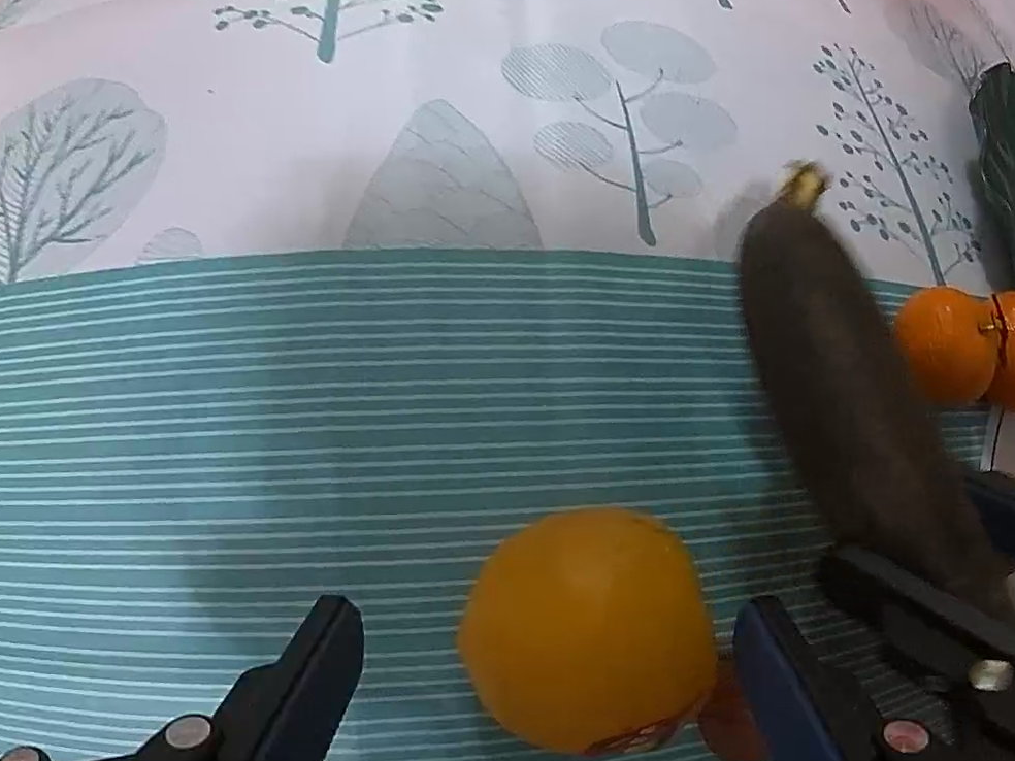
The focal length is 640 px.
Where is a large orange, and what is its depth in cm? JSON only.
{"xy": [944, 329], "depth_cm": 16.8}
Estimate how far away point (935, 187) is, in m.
0.222
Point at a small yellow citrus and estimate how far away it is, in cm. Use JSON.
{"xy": [588, 650], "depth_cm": 10.7}
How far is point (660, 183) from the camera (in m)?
0.188
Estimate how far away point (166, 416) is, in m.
0.144
